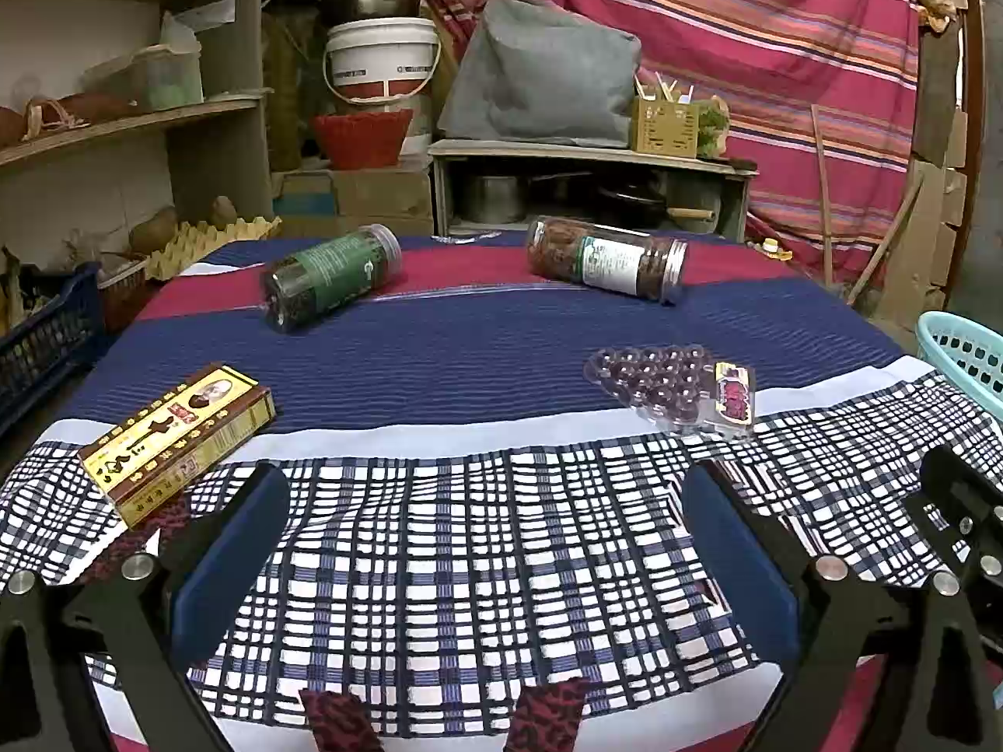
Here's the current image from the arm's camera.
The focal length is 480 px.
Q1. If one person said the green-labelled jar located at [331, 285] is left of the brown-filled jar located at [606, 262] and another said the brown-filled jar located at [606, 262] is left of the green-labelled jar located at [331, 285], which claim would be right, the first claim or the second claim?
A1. the first claim

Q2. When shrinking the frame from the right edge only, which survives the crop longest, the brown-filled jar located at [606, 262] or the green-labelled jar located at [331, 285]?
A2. the green-labelled jar

